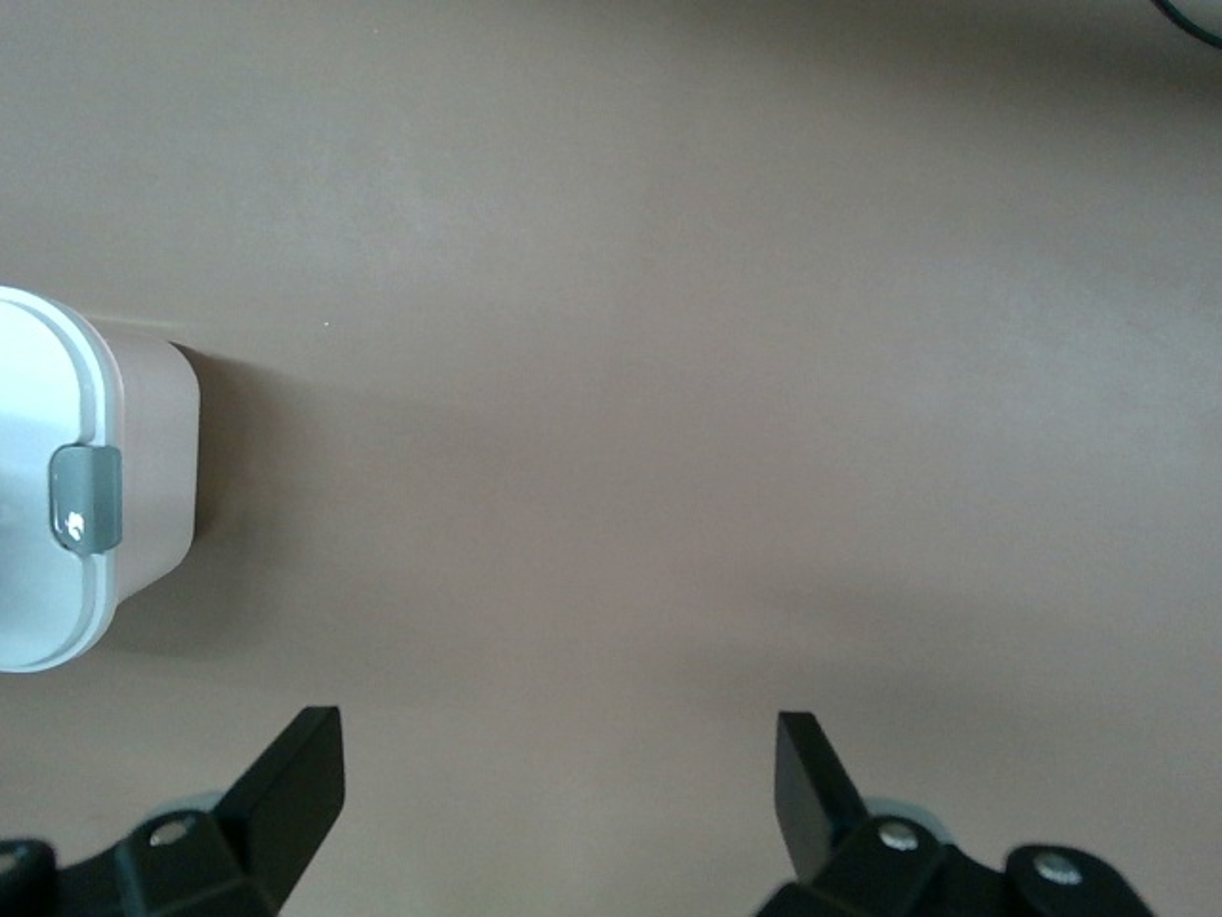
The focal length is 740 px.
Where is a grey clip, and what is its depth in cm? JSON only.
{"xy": [83, 501], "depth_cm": 44.3}
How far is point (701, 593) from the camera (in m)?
0.602
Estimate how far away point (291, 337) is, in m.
0.582
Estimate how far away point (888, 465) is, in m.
0.586
